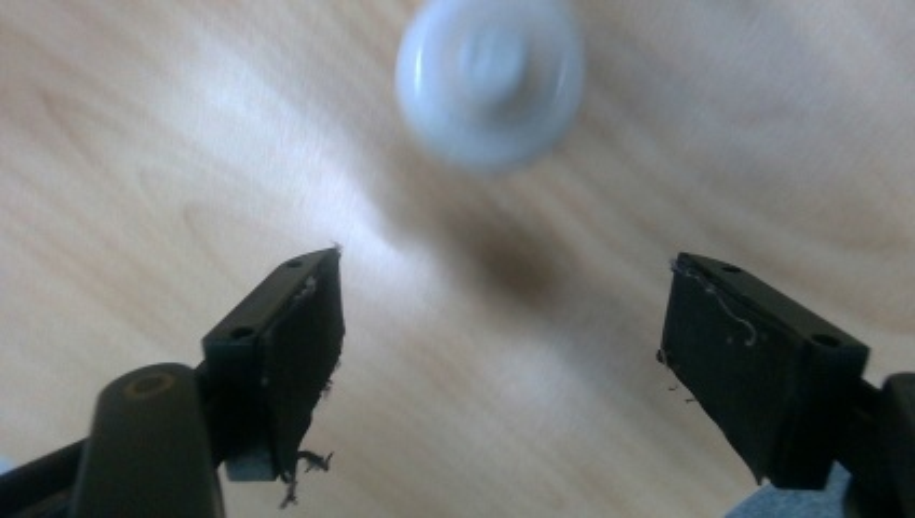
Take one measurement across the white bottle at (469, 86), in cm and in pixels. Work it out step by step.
Real span ≈ 4.8 cm
Edge pixels: (398, 86), (581, 86)
Span in pixels = 581 - 398 = 183 px
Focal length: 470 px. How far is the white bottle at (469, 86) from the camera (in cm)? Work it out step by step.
Distance = focal length * real span / span in pixels = 470 * 4.8 / 183 = 12.3 cm
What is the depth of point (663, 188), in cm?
12.8
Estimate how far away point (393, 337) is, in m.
0.146
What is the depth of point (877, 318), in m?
0.137
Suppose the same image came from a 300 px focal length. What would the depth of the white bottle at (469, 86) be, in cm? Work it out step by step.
Distance = focal length * real span / span in pixels = 300 * 4.8 / 183 = 7.9 cm
